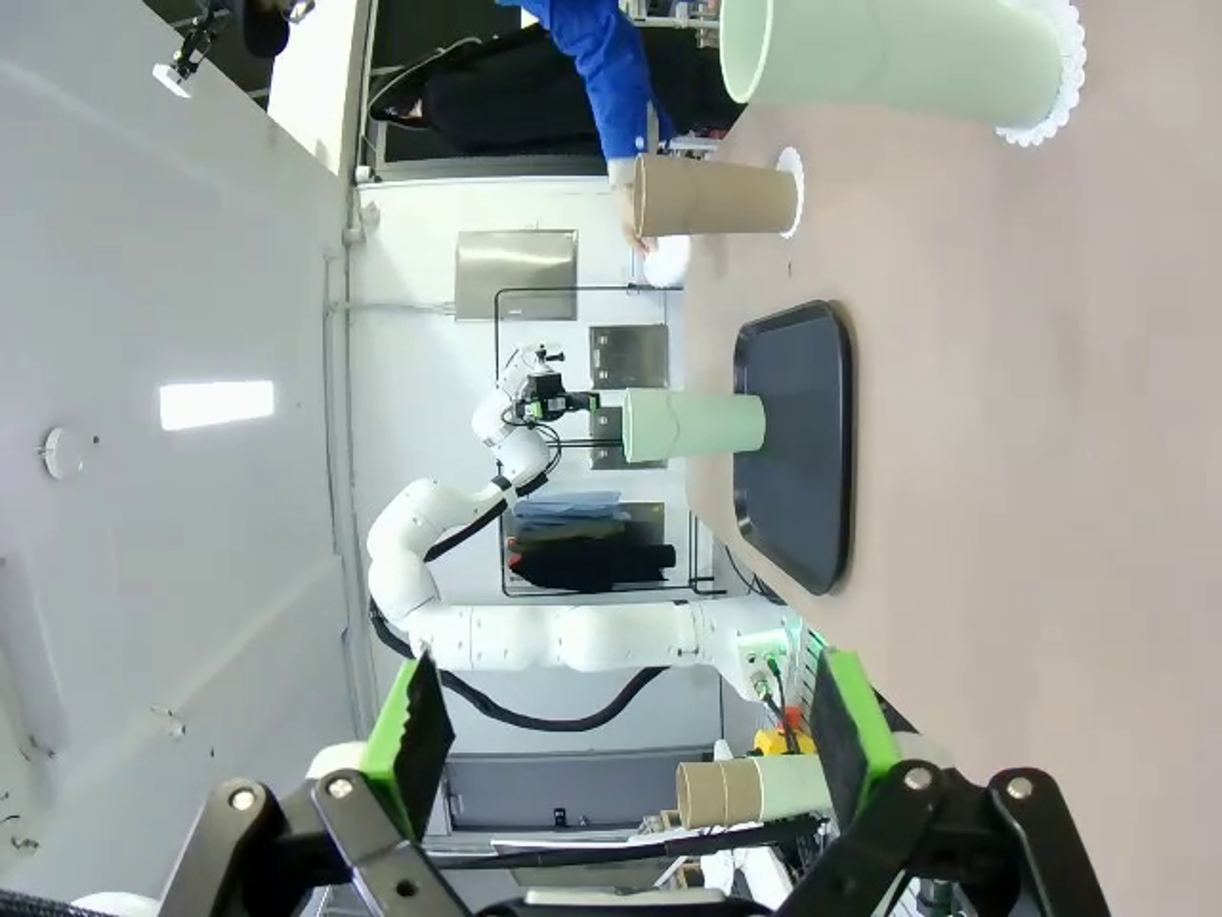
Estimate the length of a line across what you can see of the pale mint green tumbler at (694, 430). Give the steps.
Physical size ≈ 6.9 cm
Edge pixels: (694, 394), (694, 455)
Size in pixels = 455 − 394 = 61 px
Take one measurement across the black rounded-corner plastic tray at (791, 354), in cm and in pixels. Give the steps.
Physical size ≈ 26.5 cm
Edge pixels: (793, 308), (793, 577)
Size in pixels = 577 − 308 = 269 px
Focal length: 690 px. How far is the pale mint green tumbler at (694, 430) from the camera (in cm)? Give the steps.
Distance from the camera = focal length × physical size / size in pixels = 690 × 6.9 / 61 = 78.0 cm
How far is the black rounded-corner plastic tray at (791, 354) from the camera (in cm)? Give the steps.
Distance from the camera = focal length × physical size / size in pixels = 690 × 26.5 / 269 = 68.0 cm
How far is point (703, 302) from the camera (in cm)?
109.0
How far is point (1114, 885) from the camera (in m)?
0.221
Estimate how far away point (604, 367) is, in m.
4.430
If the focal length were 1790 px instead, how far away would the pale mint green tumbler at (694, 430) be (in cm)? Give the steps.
Distance from the camera = focal length × physical size / size in pixels = 1790 × 6.9 / 61 = 202.5 cm
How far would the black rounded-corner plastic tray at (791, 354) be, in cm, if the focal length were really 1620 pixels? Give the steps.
Distance from the camera = focal length × physical size / size in pixels = 1620 × 26.5 / 269 = 159.6 cm
